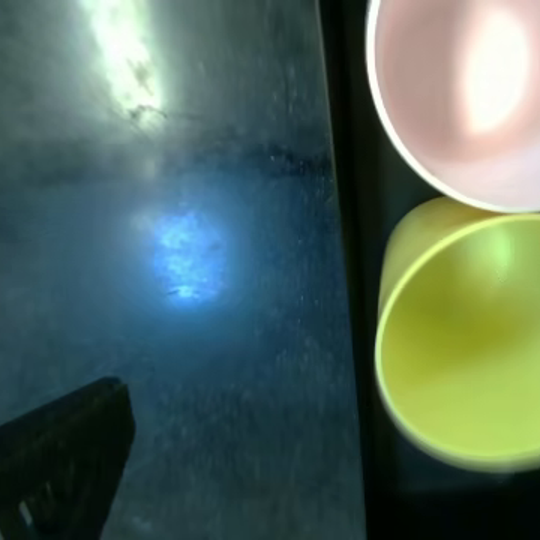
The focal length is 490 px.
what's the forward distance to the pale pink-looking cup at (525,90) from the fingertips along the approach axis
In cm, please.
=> 12.8 cm
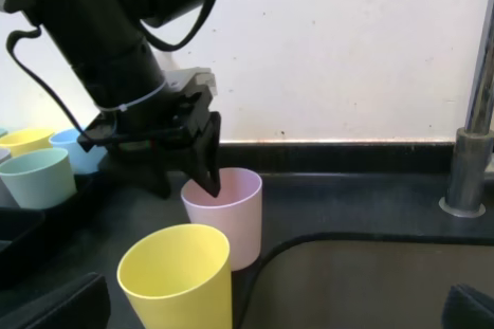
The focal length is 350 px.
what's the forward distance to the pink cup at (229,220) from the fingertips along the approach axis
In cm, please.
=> 17.3 cm
